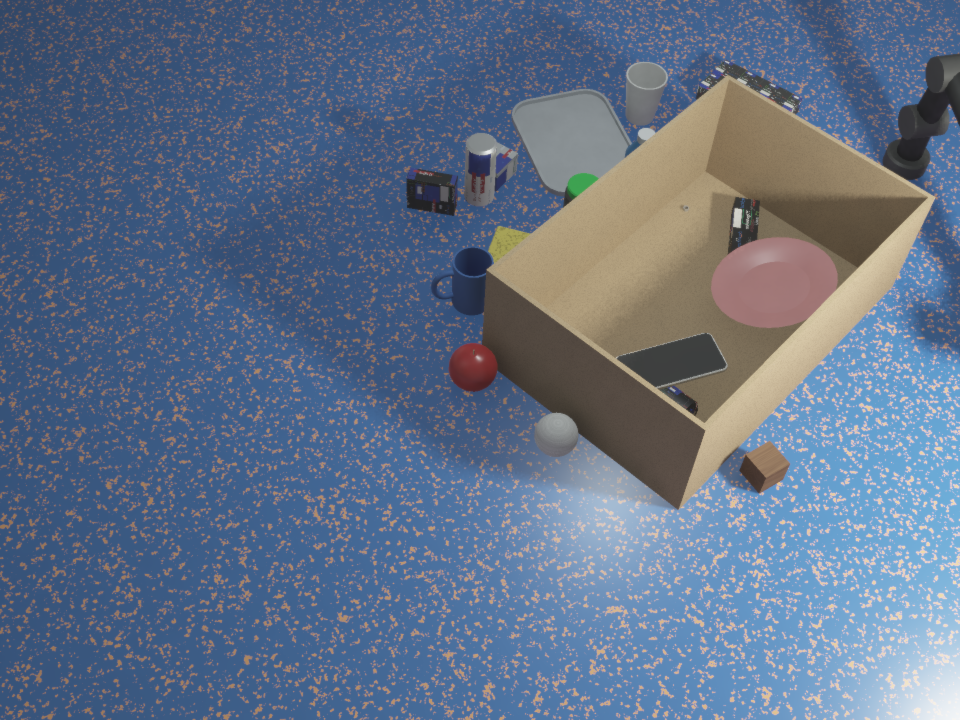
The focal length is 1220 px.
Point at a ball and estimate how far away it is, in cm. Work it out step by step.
Position in the image: (556, 434)
Opposite edges: (534, 435), (577, 435)
Apparent size = 577 - 534 = 43 px
Real size ≈ 6.4 cm
Distance from the camera = focal length * real size / apparent size = 1220 * 6.4 / 43 = 181.6 cm
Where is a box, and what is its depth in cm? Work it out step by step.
Position in the image: (432, 191)
Opposite edges: (406, 187), (456, 195)
Apparent size = sqrt((456 - 406)^2 + (195 - 187)^2) = 51 px
Real size ≈ 8.9 cm
Distance from the camera = focal length * real size / apparent size = 1220 * 8.9 / 51 = 212.9 cm
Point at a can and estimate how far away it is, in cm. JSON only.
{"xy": [480, 169], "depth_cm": 208.2}
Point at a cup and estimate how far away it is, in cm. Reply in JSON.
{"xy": [644, 91], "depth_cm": 221.5}
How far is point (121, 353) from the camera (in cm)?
194.9
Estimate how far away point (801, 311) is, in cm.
193.9
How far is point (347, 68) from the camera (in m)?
2.362
